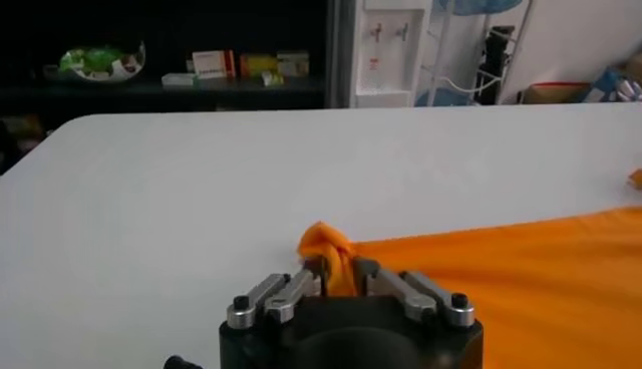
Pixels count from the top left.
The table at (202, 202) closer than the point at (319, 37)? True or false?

True

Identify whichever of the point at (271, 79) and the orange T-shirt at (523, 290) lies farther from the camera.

The point at (271, 79)

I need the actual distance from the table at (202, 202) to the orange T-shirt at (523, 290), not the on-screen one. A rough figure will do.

Around 0.3m

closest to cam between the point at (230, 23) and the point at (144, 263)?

The point at (144, 263)

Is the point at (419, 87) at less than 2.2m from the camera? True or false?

True

